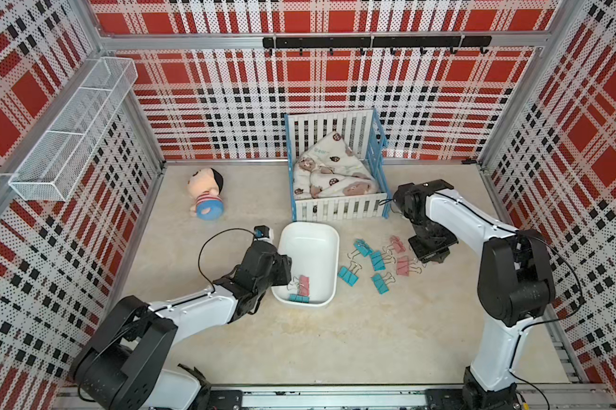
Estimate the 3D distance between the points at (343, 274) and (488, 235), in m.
0.474
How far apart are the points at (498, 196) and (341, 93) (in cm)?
65.2
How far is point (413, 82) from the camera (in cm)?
104.8
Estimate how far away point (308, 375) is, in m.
0.801
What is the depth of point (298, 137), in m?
1.136
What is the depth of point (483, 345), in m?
0.620
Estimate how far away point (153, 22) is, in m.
0.886
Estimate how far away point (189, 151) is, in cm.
126.6
